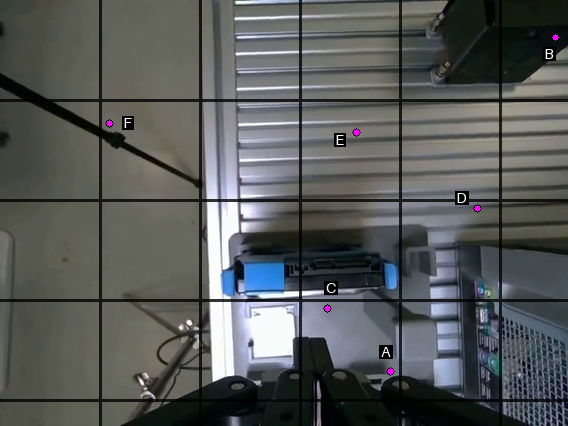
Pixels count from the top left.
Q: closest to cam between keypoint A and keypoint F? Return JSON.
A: {"answer": "keypoint A"}
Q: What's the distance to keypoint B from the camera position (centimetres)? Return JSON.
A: {"answer_cm": 30.0}
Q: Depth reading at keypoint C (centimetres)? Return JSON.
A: {"answer_cm": 37.8}
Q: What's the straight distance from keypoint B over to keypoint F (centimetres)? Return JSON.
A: {"answer_cm": 127.9}
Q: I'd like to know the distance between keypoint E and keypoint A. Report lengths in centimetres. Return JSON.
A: {"answer_cm": 26.4}
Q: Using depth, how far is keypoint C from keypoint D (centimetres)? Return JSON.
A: {"answer_cm": 20.1}
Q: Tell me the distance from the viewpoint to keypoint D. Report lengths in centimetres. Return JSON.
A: {"answer_cm": 38.6}
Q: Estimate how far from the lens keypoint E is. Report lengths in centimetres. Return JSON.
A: {"answer_cm": 38.7}
